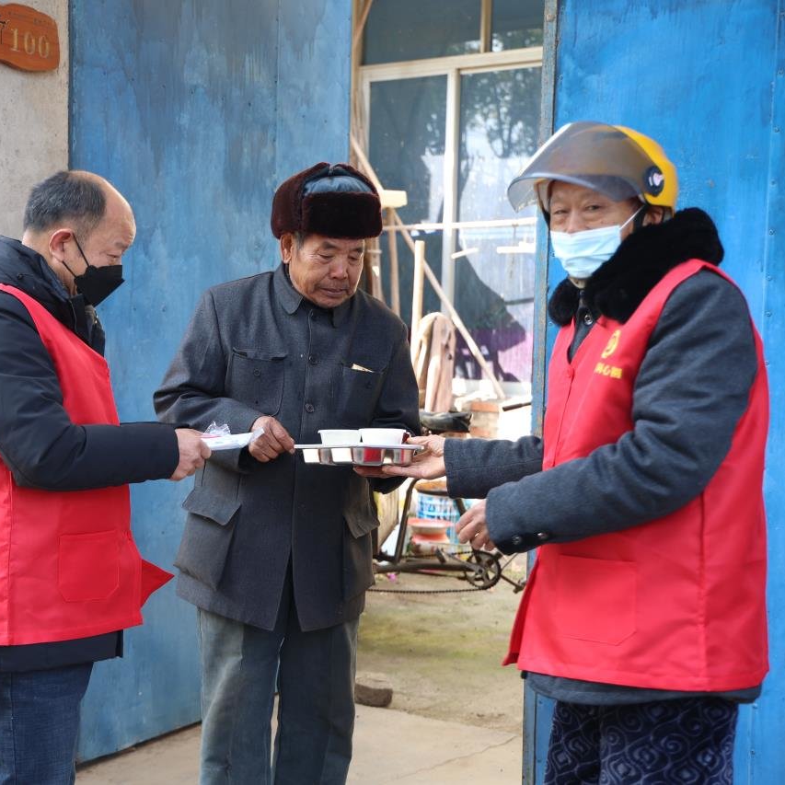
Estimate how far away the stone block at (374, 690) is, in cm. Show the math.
Opposite edges: (354, 690), (393, 690)
True size ≈ 18.8 cm
Apparent size = 393 - 354 = 39 px
Focal length ≈ 1130 px
Distance from the camera = focal length * true size / apparent size = 1130 * 18.8 / 39 = 544.7 cm
